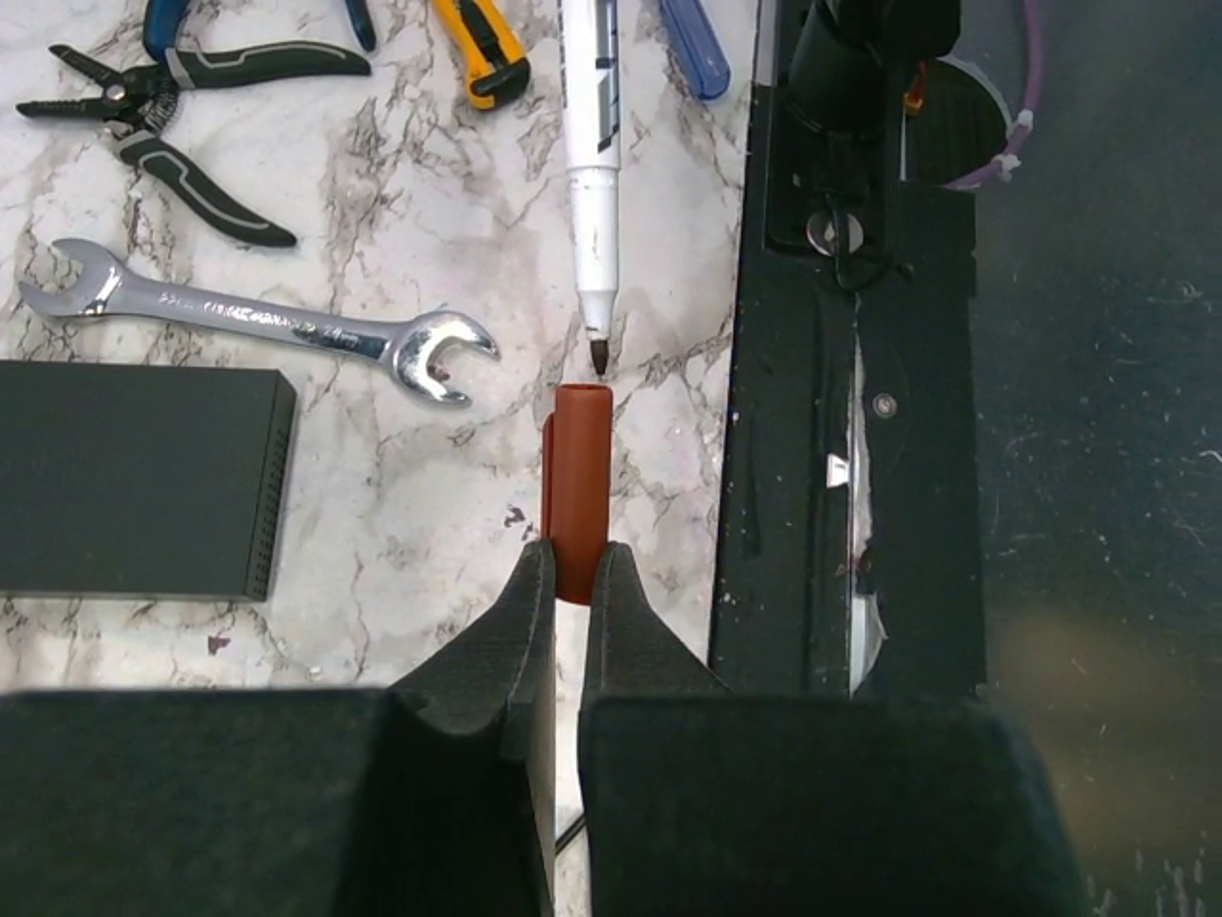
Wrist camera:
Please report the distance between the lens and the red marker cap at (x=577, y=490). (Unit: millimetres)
139mm
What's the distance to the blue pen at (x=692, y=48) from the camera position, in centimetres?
41.5cm
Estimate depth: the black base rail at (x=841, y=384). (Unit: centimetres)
37.3cm
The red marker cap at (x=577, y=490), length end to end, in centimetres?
4.0cm
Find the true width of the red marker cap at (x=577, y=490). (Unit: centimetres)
1.3cm
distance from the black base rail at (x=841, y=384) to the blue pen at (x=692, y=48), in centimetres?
21.0cm
